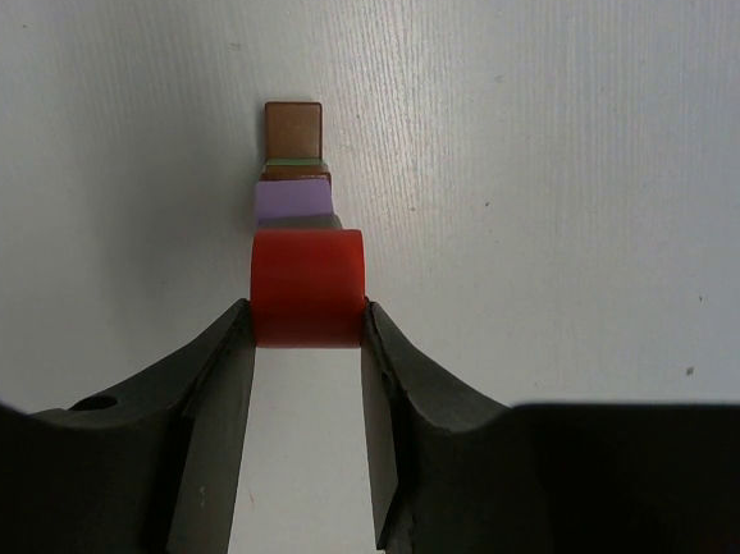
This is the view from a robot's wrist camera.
Operator: Of the two, the lilac block at pixel 295,205 and the brown block at pixel 293,132, which is closest to the camera?
Robot: The lilac block.
Operator: real length of the lilac block at pixel 295,205?
Robot: 0.030 m.
Operator: the depth at the red block at pixel 307,287?
Robot: 0.138 m.
Operator: What's the length of the vector from the red block at pixel 307,287 to the table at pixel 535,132?
Robot: 0.222 m.
